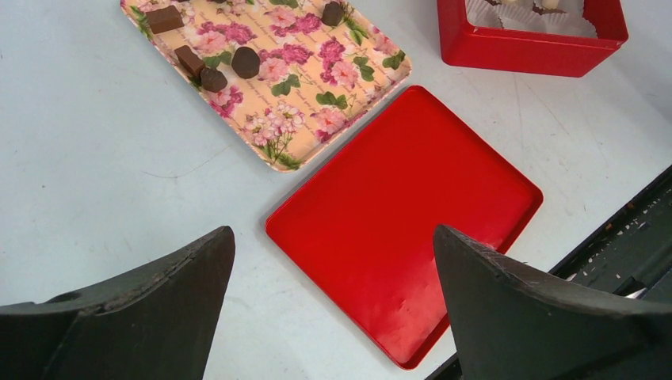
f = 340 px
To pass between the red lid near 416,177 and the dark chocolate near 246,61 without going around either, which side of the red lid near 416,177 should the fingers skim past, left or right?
left
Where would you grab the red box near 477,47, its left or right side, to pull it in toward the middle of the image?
left
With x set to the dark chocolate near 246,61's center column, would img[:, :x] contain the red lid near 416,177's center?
no
